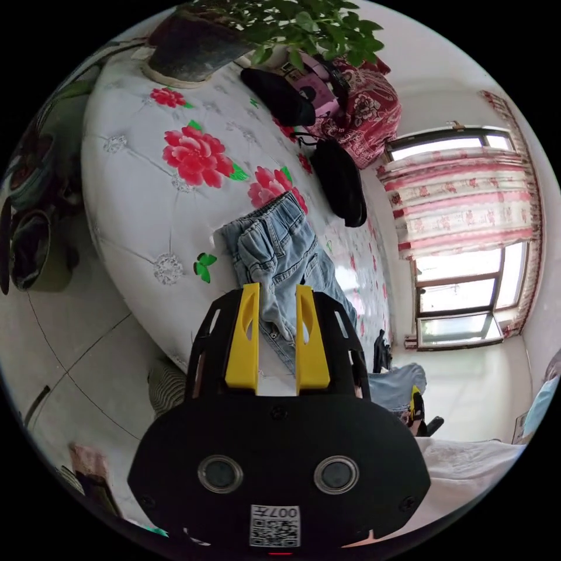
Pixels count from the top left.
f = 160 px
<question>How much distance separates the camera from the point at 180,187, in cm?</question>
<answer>15.2 centimetres.</answer>
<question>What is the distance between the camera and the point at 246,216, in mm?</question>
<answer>229 millimetres.</answer>
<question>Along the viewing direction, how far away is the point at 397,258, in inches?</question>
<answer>60.8 inches.</answer>
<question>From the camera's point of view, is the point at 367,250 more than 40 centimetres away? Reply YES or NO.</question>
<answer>YES.</answer>
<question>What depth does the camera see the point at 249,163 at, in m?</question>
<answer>0.249 metres.</answer>
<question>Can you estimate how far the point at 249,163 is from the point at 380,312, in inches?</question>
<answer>54.0 inches.</answer>
